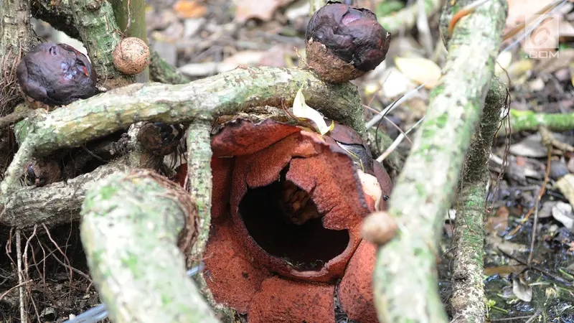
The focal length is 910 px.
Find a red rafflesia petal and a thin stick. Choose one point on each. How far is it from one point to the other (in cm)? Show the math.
Red rafflesia petal: pixel (230, 268), depth ≈ 149.7 cm
Thin stick: pixel (539, 195), depth ≈ 196.3 cm
Gap across the image ≈ 64.7 cm
Depth gap = 196.3 − 149.7 = 46.6 cm
Straight-line distance = √(gap across the image² + depth gap²) = √(64.7² + 46.6²) = 79.7 cm
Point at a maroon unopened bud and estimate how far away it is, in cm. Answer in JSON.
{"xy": [56, 75], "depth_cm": 139.0}
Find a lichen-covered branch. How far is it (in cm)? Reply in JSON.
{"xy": [200, 181], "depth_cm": 132.8}
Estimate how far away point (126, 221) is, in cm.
117.4
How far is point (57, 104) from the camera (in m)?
1.404
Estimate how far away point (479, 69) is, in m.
1.260
